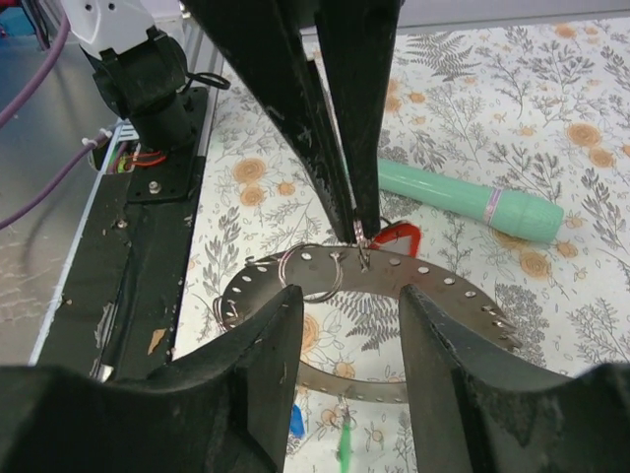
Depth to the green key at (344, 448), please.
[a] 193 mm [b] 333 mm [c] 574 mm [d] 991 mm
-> b
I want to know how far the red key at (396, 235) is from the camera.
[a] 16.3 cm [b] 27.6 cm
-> a
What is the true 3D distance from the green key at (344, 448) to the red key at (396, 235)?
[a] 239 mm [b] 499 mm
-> a
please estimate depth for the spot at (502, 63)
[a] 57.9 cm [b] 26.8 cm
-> a
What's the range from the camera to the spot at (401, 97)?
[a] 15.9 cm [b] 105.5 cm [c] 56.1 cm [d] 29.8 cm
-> c
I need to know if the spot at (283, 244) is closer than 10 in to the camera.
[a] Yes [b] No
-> b
